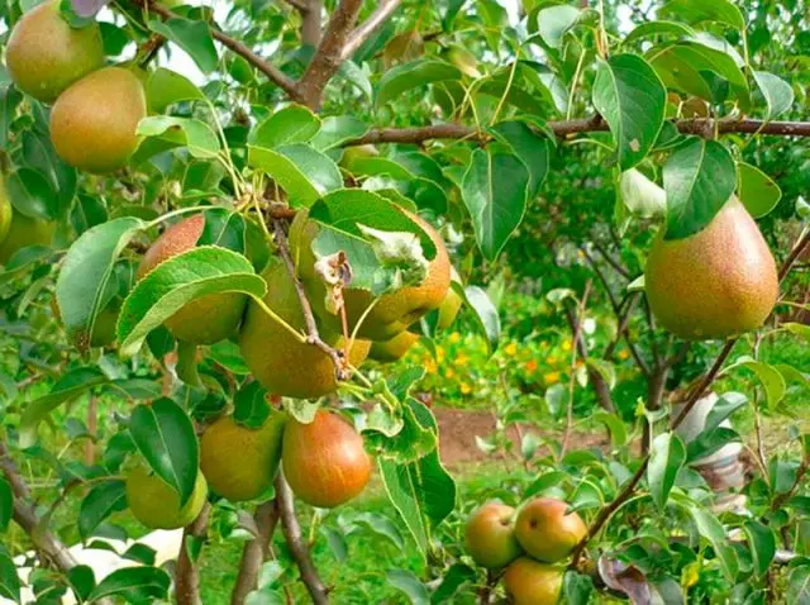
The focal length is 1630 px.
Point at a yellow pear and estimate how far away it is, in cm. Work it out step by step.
Location: (361, 299)
Opposite edges: (298, 267), (441, 304)
Apparent span = √((441 − 298)² + (304 − 267)²) = 148 px
Actual span ≈ 7.1 cm
Distance from the camera = focal length × actual span ÷ apparent span = 1630 × 7.1 ÷ 148 = 78.2 cm
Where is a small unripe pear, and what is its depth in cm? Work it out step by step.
Location: (99, 120)
Opposite edges: (74, 166), (128, 70)
Apparent span = √((128 − 74)² + (166 − 70)²) = 110 px
Actual span ≈ 6.6 cm
Distance from the camera = focal length × actual span ÷ apparent span = 1630 × 6.6 ÷ 110 = 97.8 cm
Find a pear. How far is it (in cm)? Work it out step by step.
Location: (713, 277)
Opposite edges: (656, 317), (765, 242)
Apparent span = √((765 − 656)² + (317 − 242)²) = 132 px
Actual span ≈ 7.3 cm
Distance from the camera = focal length × actual span ÷ apparent span = 1630 × 7.3 ÷ 132 = 90.1 cm
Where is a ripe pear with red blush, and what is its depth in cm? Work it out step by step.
Location: (324, 461)
Opposite edges: (294, 419), (347, 500)
Apparent span = √((347 − 294)² + (500 − 419)²) = 97 px
Actual span ≈ 6.0 cm
Distance from the camera = focal length × actual span ÷ apparent span = 1630 × 6.0 ÷ 97 = 100.8 cm
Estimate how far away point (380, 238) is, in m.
0.746
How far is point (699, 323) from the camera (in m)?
0.898
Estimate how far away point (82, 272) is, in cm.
78.8
